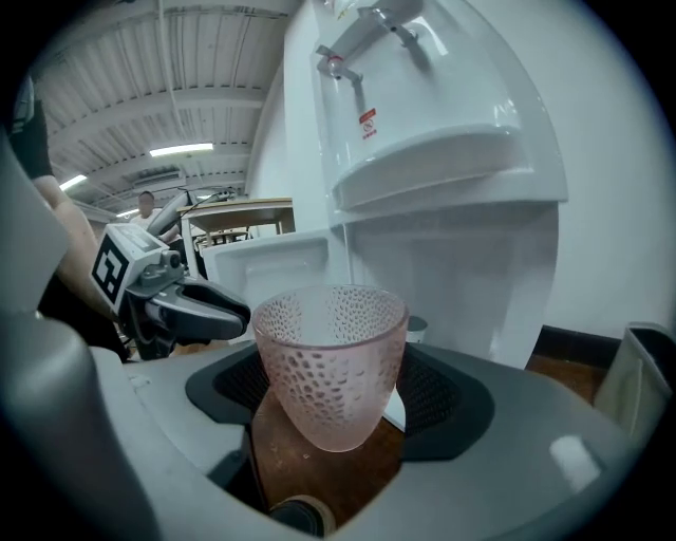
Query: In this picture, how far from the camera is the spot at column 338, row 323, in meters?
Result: about 0.105 meters
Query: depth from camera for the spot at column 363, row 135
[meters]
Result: about 0.205 meters
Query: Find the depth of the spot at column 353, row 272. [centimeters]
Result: about 30.4 centimeters
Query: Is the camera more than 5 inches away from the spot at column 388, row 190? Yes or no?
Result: yes
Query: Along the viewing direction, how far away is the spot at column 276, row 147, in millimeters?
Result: about 1810 millimeters
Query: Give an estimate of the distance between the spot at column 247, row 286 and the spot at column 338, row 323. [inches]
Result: about 11.8 inches
